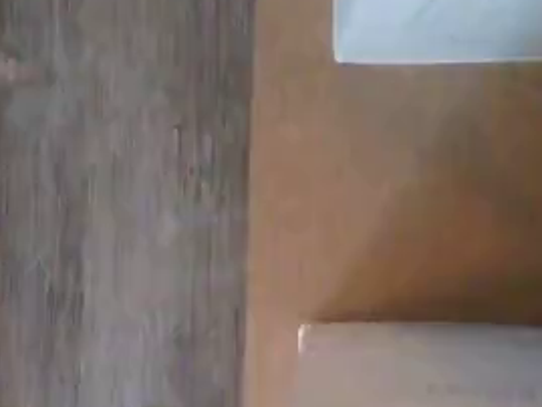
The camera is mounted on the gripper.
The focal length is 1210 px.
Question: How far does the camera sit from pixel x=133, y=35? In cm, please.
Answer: Estimated at 35.8cm.

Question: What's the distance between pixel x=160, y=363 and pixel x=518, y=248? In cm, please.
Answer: Close to 12.2cm.

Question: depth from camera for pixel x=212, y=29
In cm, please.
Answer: I'd estimate 35.8cm.

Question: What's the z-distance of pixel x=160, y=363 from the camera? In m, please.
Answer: Depth: 0.358m.

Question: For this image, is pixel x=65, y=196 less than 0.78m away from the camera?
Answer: Yes.

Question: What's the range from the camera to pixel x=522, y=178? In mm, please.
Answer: Depth: 285mm.

